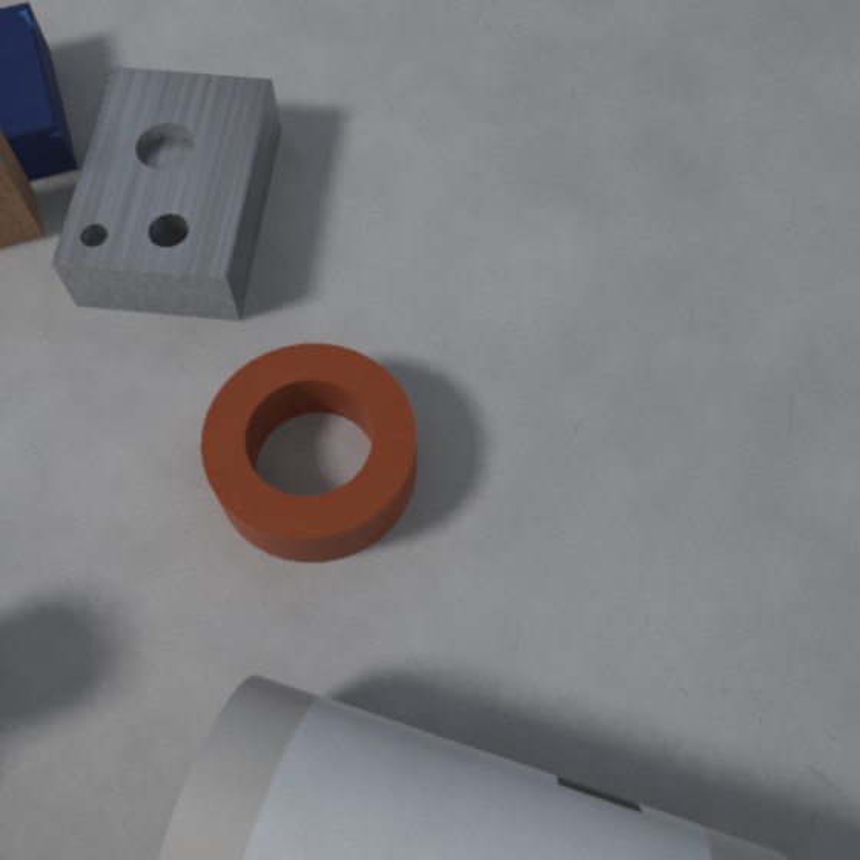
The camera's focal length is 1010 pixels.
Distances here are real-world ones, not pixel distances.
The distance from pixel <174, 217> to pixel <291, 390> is 0.06m.
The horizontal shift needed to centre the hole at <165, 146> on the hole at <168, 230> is 0.03m.
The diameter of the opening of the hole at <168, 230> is 0.01m.
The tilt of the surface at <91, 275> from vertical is 0°.
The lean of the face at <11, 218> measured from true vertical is 0°.
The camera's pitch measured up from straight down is 25°.
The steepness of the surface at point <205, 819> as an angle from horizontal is 10°.
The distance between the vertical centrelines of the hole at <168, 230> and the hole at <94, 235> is 0.02m.
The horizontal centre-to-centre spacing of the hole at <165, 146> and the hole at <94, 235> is 0.03m.
